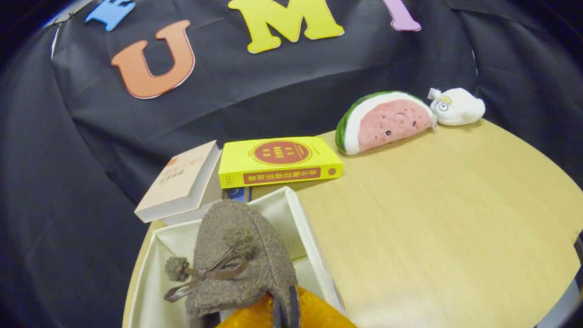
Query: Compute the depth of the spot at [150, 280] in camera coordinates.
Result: Approximately 17 centimetres.
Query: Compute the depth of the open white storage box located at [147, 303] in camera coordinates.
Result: Approximately 14 centimetres.
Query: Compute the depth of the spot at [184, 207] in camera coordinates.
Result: Approximately 40 centimetres.
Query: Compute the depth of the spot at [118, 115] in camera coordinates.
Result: Approximately 62 centimetres.
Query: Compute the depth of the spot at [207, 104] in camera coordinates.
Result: Approximately 71 centimetres.
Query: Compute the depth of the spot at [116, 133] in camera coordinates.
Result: Approximately 65 centimetres.
